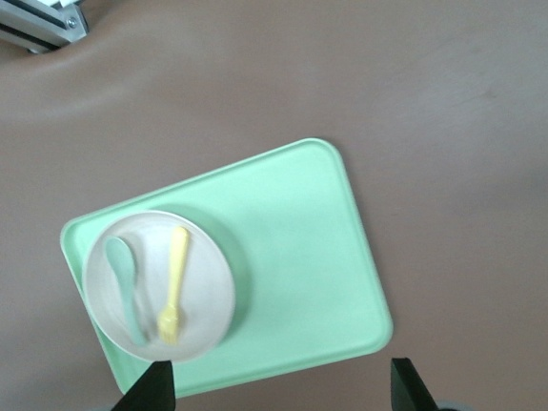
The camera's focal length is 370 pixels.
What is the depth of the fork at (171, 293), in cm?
48.9
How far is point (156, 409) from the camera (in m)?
0.131
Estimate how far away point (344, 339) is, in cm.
45.6
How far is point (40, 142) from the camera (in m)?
0.469
